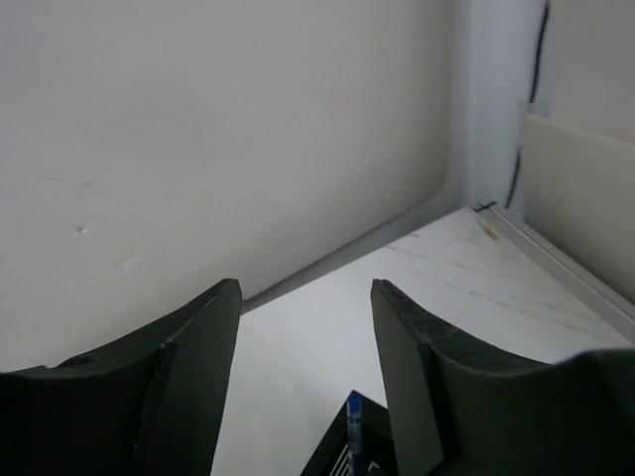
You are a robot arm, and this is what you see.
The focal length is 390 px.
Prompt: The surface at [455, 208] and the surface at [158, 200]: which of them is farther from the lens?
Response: the surface at [455, 208]

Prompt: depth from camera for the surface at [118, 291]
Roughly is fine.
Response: about 45 cm

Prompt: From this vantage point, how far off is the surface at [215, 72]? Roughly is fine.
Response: about 36 cm

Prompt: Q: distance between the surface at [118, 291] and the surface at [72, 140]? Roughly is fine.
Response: about 18 cm

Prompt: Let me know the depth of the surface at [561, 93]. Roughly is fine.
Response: about 41 cm

